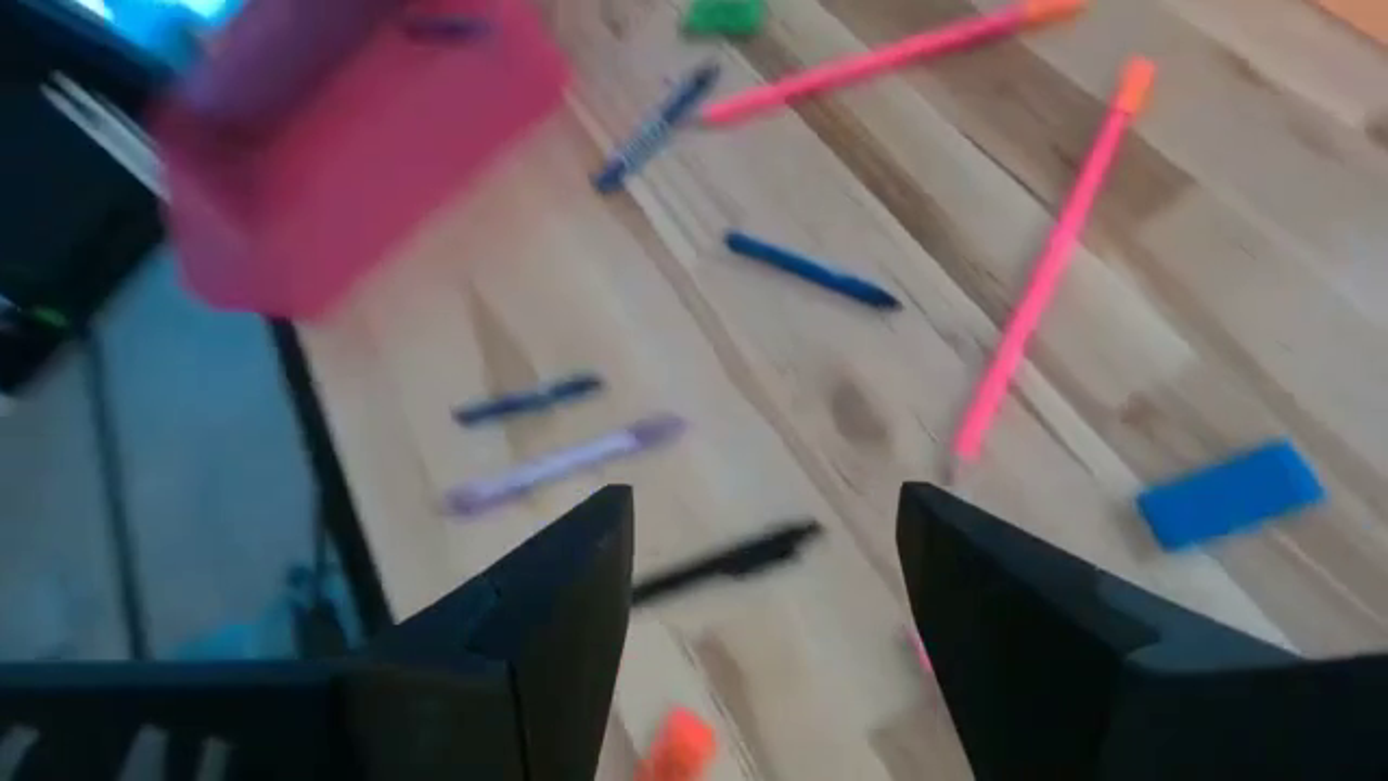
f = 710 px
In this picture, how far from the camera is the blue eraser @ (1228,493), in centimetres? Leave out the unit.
22.5
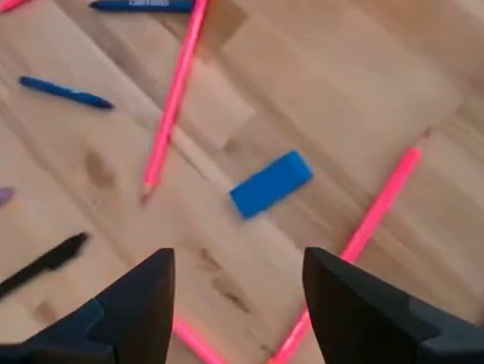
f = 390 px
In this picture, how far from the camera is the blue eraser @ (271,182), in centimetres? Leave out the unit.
24.0
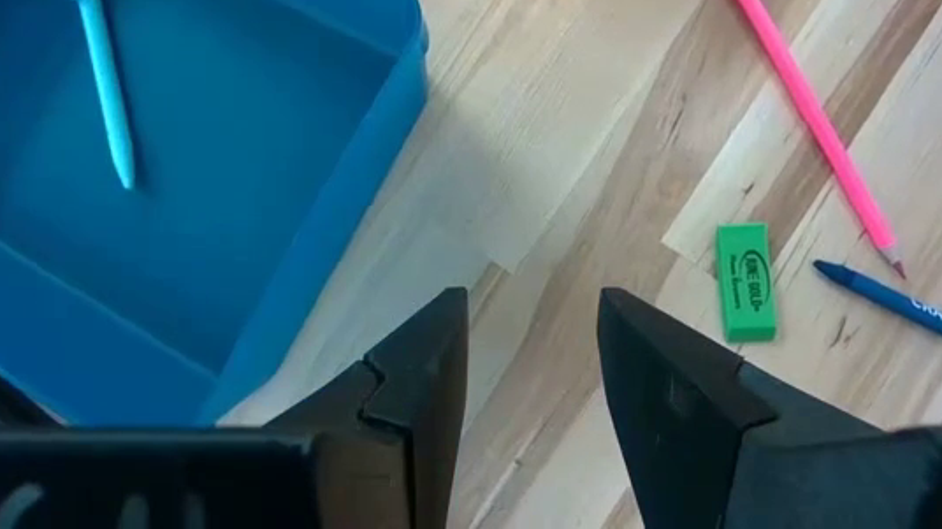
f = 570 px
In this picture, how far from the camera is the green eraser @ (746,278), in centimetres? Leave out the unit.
23.5
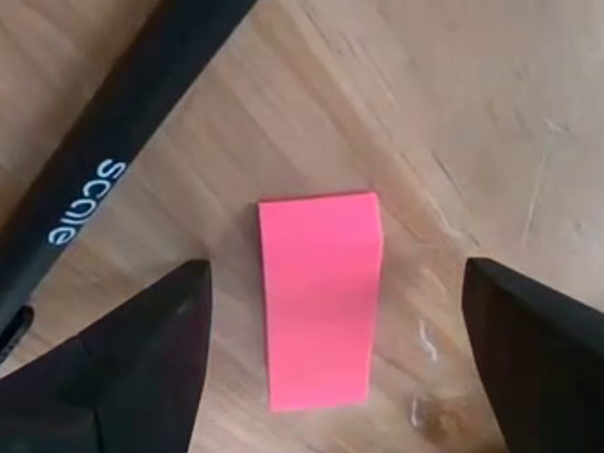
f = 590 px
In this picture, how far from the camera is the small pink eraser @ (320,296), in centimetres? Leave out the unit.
11.4
